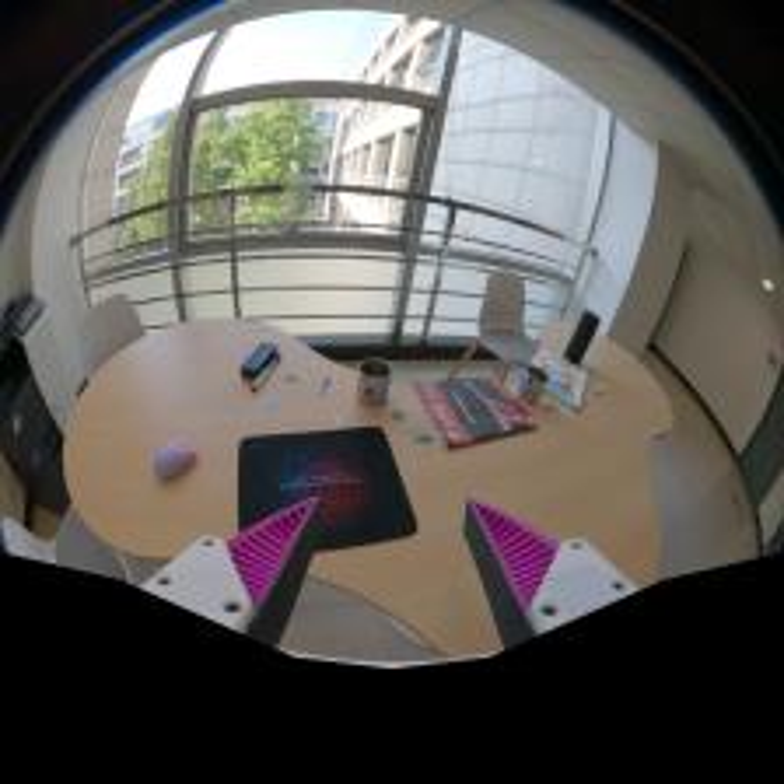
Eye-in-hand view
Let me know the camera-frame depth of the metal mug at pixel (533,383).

It's 74.4 cm away.

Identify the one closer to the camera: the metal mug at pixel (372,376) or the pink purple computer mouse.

Pretty sure it's the pink purple computer mouse.

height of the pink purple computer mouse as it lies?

Its top is 3.6 cm up.

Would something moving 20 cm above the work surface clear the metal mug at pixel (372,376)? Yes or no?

yes

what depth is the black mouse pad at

Somewhere near 53.1 cm.

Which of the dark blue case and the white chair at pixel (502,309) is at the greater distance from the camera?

The white chair is the farther one.

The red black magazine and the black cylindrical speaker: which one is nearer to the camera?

The red black magazine is the nearer one.

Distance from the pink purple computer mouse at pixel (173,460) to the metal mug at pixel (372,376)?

Roughly 46.1 cm.

